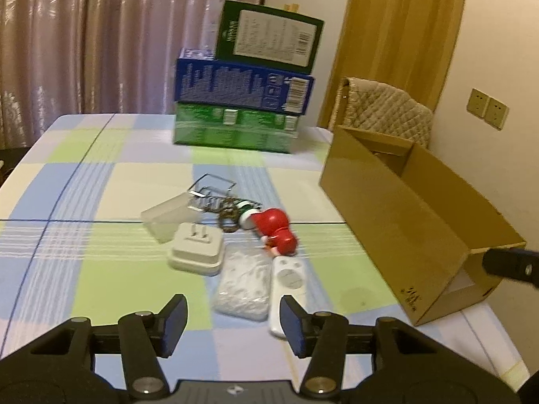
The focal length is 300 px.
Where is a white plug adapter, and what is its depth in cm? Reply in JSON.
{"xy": [197, 251], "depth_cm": 33.5}
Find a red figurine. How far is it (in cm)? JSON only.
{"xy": [277, 231], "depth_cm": 38.2}
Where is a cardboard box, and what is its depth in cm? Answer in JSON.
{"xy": [392, 216], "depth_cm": 36.2}
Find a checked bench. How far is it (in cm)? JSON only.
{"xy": [64, 223], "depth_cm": 36.8}
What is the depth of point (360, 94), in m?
0.74
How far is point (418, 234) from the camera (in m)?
0.31
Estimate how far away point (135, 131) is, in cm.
63.1
